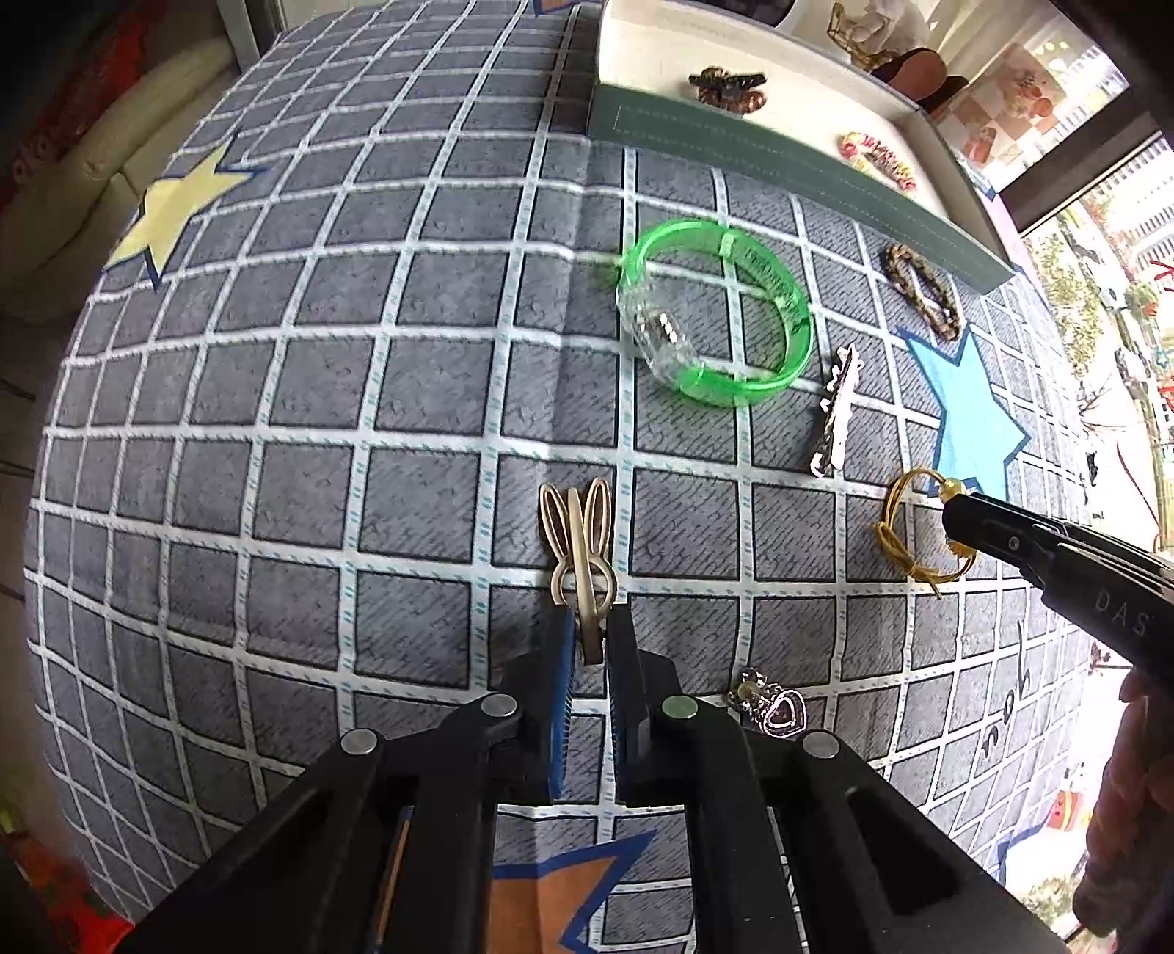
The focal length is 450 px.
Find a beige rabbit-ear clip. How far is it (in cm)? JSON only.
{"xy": [579, 547], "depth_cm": 13.6}
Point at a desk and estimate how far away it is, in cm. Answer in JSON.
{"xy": [293, 410], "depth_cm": 13.0}
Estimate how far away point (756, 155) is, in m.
0.161
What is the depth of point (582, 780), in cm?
12.7
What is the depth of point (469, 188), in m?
0.153
